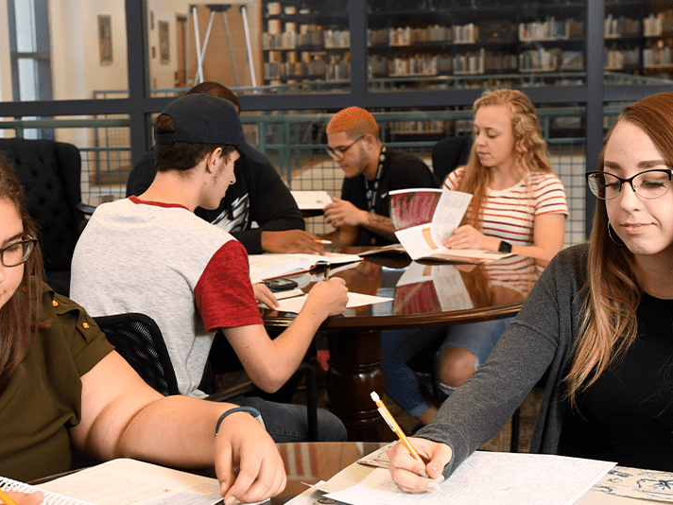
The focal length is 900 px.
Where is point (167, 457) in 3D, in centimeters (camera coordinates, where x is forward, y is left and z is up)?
(128, 24, -29)

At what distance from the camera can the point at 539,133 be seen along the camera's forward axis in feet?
10.6

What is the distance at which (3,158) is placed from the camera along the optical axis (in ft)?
4.27

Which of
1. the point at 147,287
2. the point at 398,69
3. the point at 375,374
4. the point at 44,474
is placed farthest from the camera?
the point at 398,69

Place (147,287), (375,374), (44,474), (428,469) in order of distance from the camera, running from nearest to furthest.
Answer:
(428,469), (44,474), (147,287), (375,374)

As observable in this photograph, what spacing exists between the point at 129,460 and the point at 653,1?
3692 millimetres

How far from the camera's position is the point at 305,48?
4.42 meters

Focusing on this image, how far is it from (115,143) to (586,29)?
7.62 ft

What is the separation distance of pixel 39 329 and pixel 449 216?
1.81m

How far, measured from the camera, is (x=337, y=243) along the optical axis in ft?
11.5

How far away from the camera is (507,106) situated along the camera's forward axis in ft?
10.5

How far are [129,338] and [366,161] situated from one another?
2092mm

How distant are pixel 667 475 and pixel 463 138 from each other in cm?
294

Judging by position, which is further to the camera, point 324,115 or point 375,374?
point 324,115

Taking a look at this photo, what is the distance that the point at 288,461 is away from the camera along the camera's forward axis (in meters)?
1.19

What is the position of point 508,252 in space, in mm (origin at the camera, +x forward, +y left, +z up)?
(3001, -560, 2)

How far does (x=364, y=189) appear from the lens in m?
3.74

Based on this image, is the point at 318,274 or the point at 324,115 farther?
the point at 324,115

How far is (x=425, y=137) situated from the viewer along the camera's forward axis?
4368 millimetres

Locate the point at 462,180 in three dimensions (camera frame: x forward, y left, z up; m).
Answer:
(3.35, -0.46, 0.27)

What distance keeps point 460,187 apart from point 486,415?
2074 millimetres

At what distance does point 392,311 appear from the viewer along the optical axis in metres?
2.12
